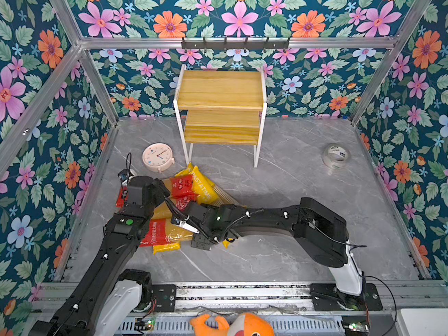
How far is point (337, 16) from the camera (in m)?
0.886
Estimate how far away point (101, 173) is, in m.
1.073
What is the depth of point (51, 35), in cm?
82.8
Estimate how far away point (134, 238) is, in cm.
57.5
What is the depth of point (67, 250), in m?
0.904
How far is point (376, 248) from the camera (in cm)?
85.1
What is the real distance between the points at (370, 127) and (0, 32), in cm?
136.2
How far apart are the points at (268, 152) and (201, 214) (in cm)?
51.7
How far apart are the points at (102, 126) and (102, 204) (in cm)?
40.7
